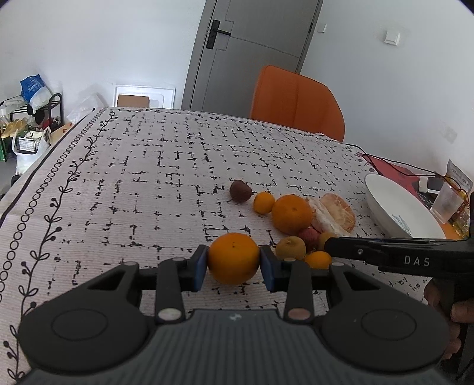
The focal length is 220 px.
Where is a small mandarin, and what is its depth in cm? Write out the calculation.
Position in the image: (264, 202)
Endpoints: (258, 214), (268, 192)
Size in the image = sqrt((268 - 258)^2 + (214 - 192)^2) = 24 px
True size ≈ 2.6 cm
Depth = focal length * true size / size in the image = 220 * 2.6 / 24 = 23.8 cm
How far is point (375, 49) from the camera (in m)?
0.86
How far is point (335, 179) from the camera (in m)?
0.38
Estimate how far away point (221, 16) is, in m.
1.17
